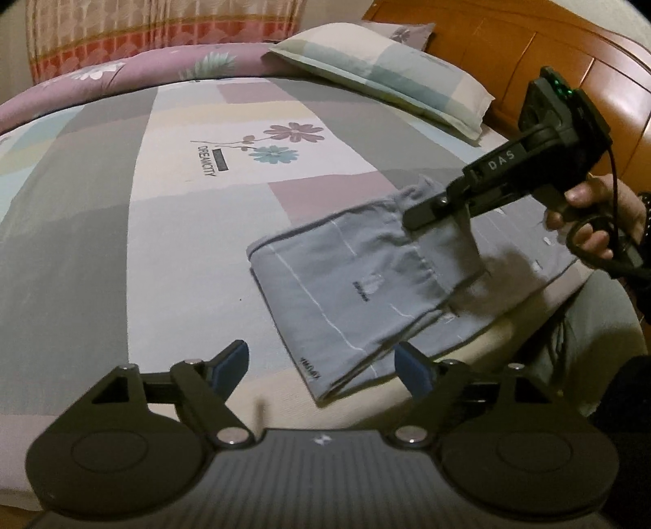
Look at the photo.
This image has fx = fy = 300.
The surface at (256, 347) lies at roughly 212 mm from the camera.
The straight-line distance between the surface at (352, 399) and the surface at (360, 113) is 646 mm.
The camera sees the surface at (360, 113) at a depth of 641 mm.
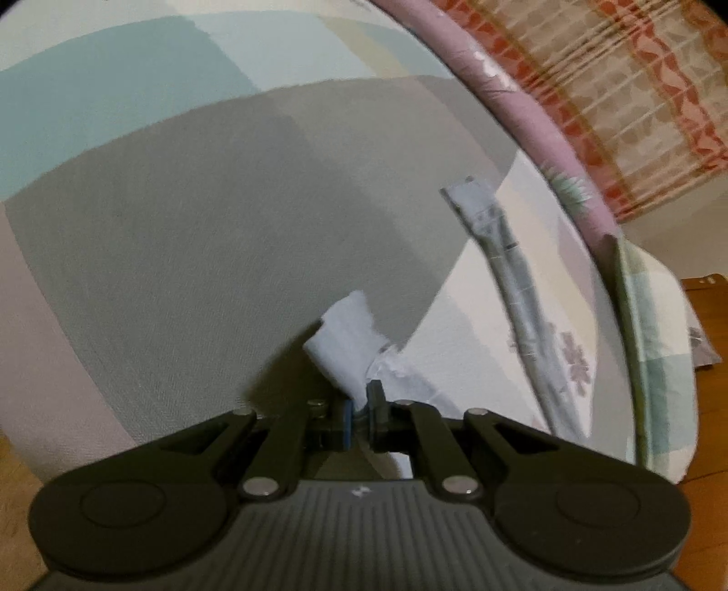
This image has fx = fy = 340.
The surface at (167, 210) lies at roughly 162 mm from the camera.
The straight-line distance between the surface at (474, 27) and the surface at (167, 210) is 2424 mm.
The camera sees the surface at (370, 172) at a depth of 279 mm.
